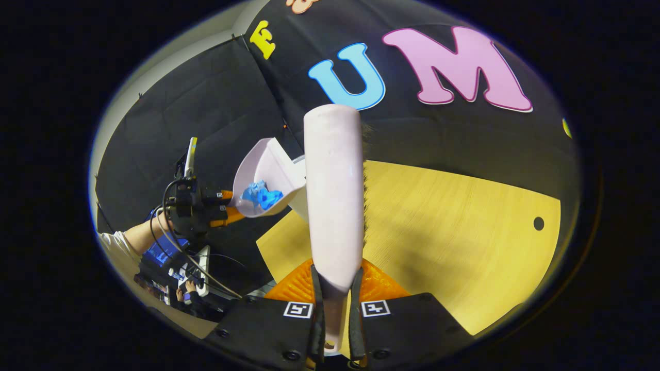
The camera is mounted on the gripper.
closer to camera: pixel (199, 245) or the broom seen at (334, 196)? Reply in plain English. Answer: The broom seen at (334, 196) is closer.
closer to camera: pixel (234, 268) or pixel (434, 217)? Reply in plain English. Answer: Pixel (434, 217) is closer.
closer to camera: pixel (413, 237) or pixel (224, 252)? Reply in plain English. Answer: Pixel (413, 237) is closer.
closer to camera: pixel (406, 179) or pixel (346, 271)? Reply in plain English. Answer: Pixel (346, 271) is closer.
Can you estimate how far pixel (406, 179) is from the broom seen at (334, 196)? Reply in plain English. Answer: 63.2 cm or so.
